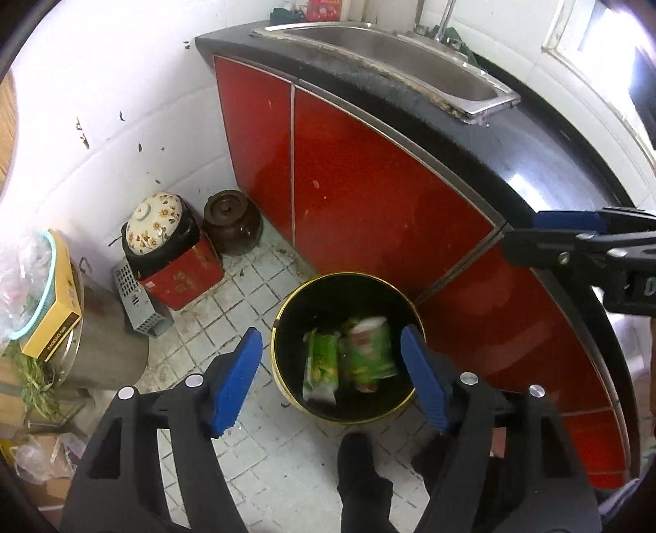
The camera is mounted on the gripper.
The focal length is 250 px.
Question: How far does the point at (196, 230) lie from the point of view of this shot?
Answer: 68.3 cm

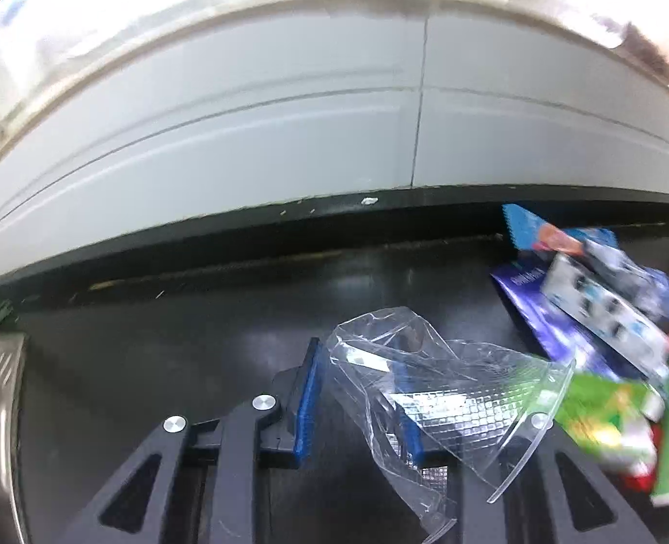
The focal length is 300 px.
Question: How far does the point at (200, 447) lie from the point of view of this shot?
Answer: 6.3 cm

